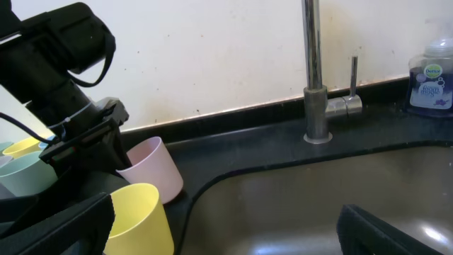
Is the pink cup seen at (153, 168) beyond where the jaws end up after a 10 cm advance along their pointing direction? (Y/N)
Y
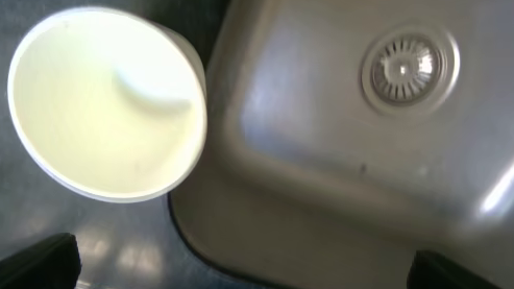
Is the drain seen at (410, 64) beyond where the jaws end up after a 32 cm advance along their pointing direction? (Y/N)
N
